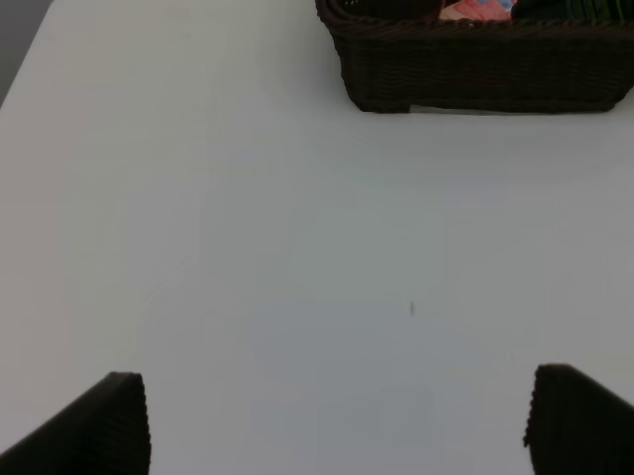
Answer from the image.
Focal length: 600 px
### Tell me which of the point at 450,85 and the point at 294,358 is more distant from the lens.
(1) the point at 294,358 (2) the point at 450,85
2

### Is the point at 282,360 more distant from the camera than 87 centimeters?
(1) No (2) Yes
1

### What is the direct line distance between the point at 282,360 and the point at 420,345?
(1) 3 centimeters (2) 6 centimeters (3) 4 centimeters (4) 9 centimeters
4

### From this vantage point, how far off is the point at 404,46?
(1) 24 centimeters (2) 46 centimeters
2

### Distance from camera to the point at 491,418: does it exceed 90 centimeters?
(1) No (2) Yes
1

